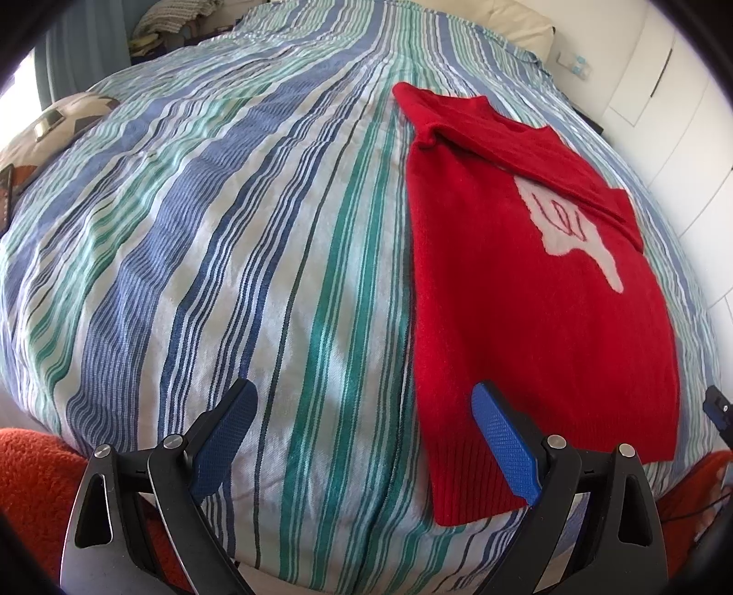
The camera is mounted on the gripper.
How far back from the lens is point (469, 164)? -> 22.9 cm.
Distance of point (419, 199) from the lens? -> 18.6 cm.
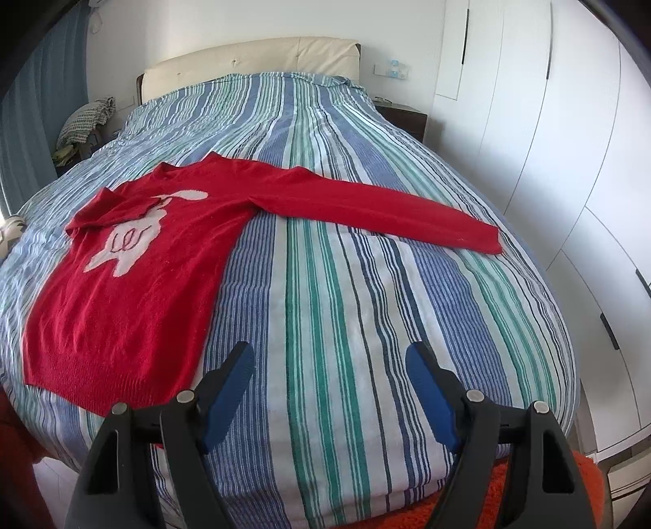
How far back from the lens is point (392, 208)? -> 32.7 cm.
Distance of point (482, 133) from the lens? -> 104.3 cm.
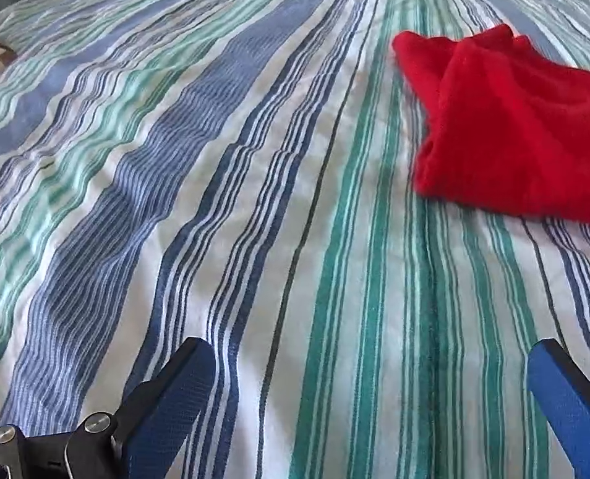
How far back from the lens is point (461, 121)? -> 20.4 cm.
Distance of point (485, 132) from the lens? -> 20.0 cm.
